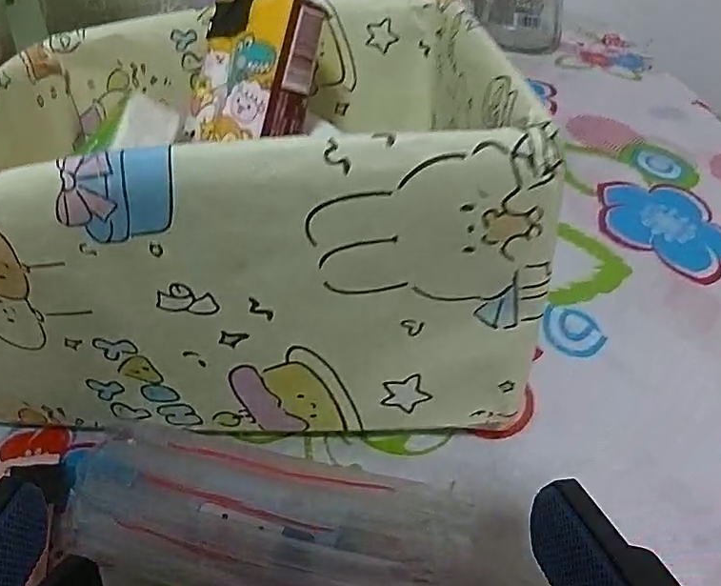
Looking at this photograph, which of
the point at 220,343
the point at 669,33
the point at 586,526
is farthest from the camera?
the point at 669,33

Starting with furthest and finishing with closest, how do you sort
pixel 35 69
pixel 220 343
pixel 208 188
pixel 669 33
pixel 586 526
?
1. pixel 669 33
2. pixel 35 69
3. pixel 220 343
4. pixel 208 188
5. pixel 586 526

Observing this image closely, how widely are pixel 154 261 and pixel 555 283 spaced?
0.531 ft

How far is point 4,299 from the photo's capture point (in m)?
0.132

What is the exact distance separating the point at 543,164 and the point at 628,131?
273mm

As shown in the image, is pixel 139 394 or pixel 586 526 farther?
pixel 139 394

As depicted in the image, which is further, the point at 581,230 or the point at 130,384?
the point at 581,230

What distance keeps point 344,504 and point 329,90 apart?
0.574 feet

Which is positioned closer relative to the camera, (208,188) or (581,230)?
(208,188)

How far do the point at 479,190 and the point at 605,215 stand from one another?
17.7cm

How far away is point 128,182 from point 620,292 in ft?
0.624

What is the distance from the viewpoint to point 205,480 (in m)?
0.141

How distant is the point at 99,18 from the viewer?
0.550 m

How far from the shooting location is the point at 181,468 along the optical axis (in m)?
0.143

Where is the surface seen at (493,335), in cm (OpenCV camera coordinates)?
(3.4, 1.1, 14.5)

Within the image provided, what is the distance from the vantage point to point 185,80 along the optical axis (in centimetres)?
24.1

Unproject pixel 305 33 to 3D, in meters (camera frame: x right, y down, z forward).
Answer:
(-0.017, -0.091, 0.191)

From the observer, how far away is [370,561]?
0.452 ft

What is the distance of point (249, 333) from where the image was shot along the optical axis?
0.465 ft

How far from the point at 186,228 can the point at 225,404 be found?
6.0 centimetres

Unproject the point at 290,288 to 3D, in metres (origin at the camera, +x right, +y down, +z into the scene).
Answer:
(-0.016, -0.001, 0.132)

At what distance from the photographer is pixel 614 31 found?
0.526 metres

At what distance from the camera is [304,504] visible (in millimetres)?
140
